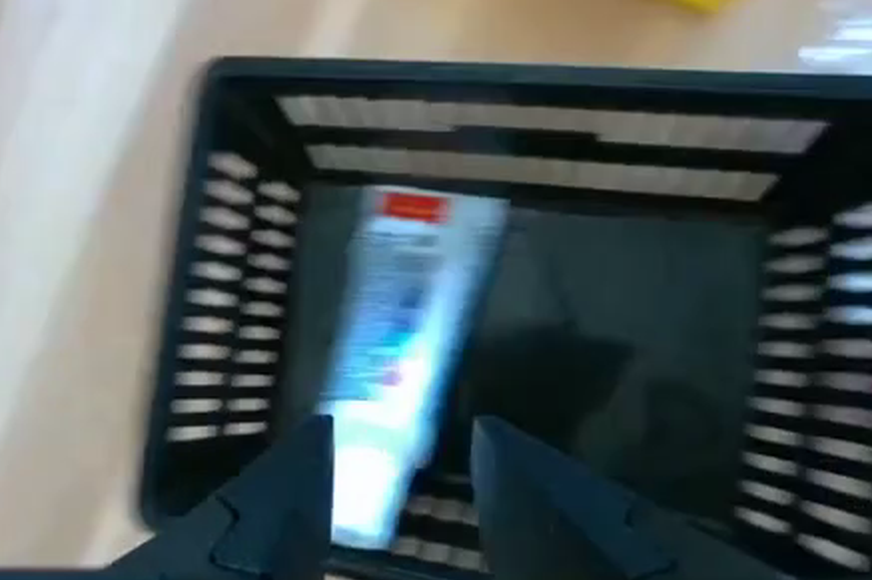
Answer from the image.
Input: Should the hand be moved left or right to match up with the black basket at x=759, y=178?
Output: right
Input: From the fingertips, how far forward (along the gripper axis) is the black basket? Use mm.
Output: approx. 58 millimetres
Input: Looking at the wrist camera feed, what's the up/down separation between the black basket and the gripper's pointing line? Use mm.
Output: up: 38 millimetres
